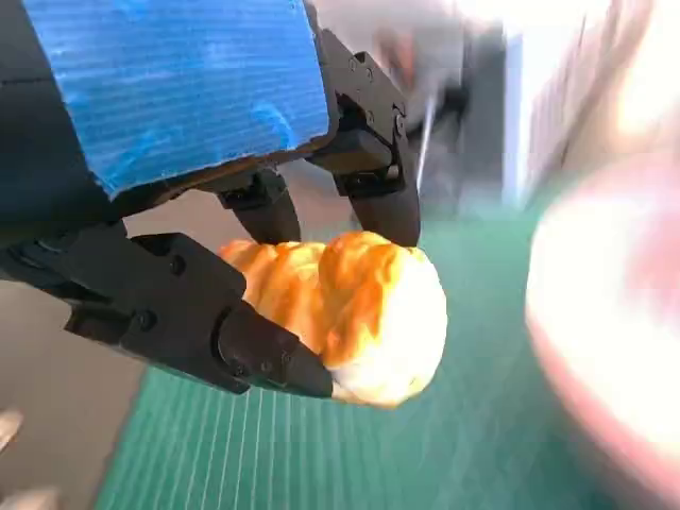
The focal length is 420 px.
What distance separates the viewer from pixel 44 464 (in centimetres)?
27.7

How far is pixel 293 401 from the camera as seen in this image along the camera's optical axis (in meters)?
0.28

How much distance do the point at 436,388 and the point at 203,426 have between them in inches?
6.19

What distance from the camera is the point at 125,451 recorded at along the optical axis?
27.5 centimetres

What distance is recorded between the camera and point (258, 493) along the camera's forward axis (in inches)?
9.14

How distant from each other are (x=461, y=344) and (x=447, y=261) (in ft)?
0.34

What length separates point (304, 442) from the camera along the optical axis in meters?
0.26

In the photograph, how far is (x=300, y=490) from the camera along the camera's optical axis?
230 millimetres

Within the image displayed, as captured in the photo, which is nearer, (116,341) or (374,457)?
(116,341)

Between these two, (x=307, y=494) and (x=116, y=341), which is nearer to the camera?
(x=116, y=341)

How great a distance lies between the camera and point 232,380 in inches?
3.62

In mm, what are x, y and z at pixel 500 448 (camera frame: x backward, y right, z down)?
(-230, 90, 106)

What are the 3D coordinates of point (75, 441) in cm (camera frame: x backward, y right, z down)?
(-29.0, -18.4, 12.9)

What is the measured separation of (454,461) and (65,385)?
30.9 cm

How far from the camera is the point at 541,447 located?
22.4 cm

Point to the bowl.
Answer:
(611,328)

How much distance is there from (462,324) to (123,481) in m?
0.25
